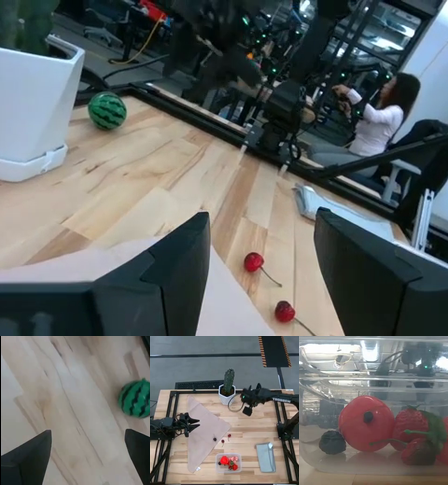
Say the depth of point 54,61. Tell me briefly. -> 29.0 centimetres or so.
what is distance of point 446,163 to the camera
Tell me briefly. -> Roughly 64.2 centimetres.
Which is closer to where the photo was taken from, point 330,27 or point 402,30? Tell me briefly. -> Point 330,27 is closest.
